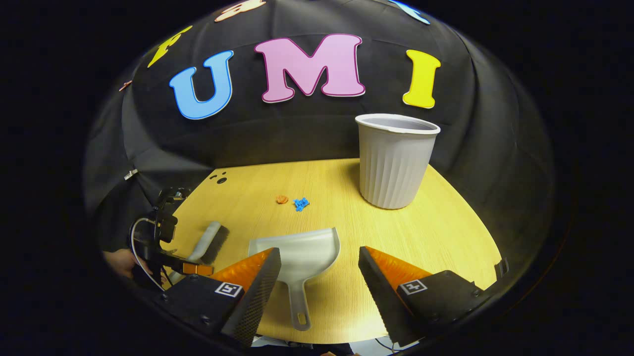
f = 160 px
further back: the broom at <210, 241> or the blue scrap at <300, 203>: the blue scrap
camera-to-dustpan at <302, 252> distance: 0.33 m
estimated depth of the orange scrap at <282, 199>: 0.48 m
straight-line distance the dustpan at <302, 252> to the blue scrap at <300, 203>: 0.17 m
